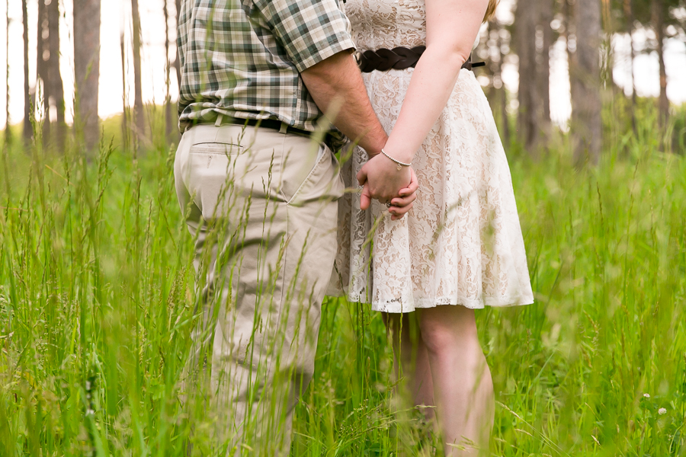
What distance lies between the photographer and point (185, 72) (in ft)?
3.96

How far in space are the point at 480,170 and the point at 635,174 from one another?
52cm

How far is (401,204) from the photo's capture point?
1242 millimetres

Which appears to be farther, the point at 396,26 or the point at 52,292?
the point at 396,26

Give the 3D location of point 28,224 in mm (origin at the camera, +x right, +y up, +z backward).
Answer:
(-766, 10, -1247)

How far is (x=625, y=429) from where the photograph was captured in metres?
1.08

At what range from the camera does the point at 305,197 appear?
1.18 metres

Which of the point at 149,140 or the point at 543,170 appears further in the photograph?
the point at 543,170

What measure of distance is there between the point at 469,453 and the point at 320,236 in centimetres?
67

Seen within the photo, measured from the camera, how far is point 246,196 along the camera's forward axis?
114cm

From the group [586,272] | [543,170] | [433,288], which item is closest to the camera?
[433,288]

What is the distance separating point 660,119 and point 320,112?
7.49 feet

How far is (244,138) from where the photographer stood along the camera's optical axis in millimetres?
1164

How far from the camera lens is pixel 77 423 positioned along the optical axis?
2.98ft

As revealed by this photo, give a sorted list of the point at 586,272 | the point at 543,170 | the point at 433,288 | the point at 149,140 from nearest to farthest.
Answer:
the point at 149,140, the point at 433,288, the point at 586,272, the point at 543,170

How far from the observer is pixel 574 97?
746 centimetres

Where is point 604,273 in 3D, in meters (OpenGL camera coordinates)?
(0.62, -0.11, -1.22)

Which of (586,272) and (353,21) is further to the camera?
(586,272)

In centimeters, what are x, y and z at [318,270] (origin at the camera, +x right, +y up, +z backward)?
(-6, -10, -121)

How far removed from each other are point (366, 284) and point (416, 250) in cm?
16

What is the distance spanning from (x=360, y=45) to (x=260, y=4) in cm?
40

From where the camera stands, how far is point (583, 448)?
0.72m

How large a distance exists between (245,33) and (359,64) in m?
0.43
